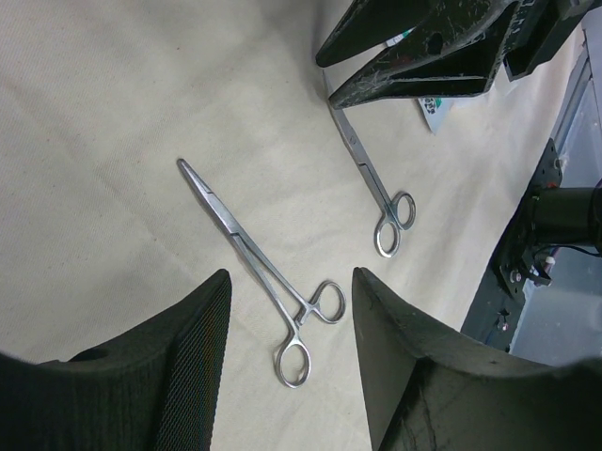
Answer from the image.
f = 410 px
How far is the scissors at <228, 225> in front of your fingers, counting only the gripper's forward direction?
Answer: Only counting the approach direction, the scissors at <228, 225> is forward of the fingertip plane by 4.6 cm.
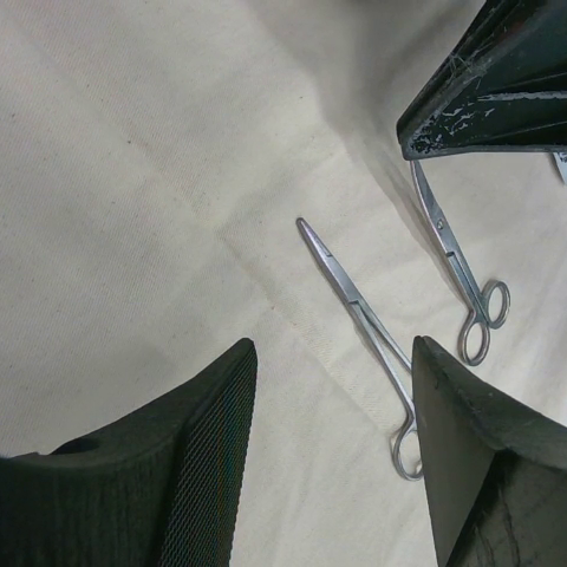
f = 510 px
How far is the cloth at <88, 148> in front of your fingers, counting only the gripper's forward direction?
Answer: Only counting the approach direction, the cloth at <88, 148> is forward of the fingertip plane by 5.0 cm.
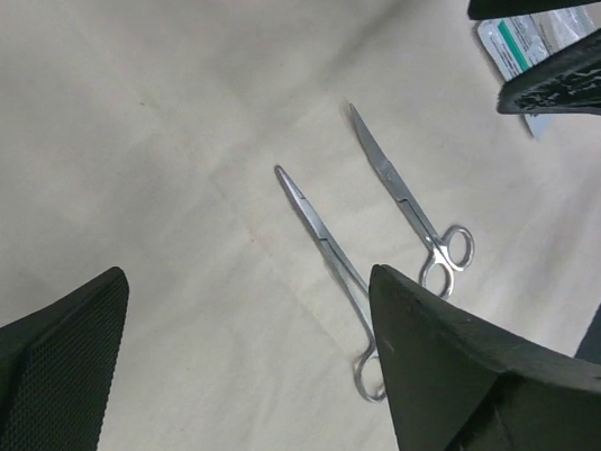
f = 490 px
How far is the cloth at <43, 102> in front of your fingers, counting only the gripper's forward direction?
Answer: Only counting the approach direction, the cloth at <43, 102> is forward of the fingertip plane by 6.6 cm.
